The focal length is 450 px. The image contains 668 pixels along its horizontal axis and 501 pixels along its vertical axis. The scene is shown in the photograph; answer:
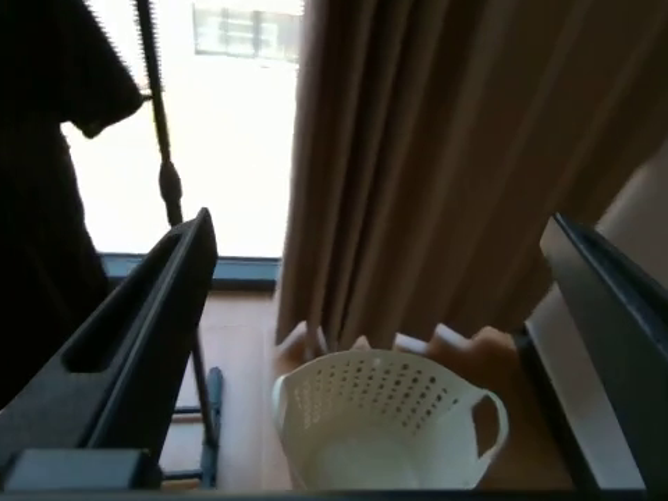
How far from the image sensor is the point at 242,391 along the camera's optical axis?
1219 millimetres

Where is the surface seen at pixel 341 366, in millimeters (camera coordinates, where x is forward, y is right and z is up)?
(1126, 21, -291)

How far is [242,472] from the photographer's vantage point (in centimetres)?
108.2

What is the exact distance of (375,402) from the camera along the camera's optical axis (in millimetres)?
1148

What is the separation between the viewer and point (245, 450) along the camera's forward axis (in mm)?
1117

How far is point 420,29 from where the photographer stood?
762mm

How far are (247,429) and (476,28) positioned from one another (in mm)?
1041

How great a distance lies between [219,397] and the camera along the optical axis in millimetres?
1197

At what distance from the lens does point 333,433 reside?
111.6cm

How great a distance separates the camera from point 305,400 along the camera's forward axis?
3.496 ft

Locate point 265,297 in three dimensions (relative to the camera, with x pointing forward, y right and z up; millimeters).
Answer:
(1440, -216, -148)

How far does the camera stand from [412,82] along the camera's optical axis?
0.827 m

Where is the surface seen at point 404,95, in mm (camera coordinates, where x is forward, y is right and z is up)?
(847, 134, 293)

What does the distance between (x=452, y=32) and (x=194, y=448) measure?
3.566ft
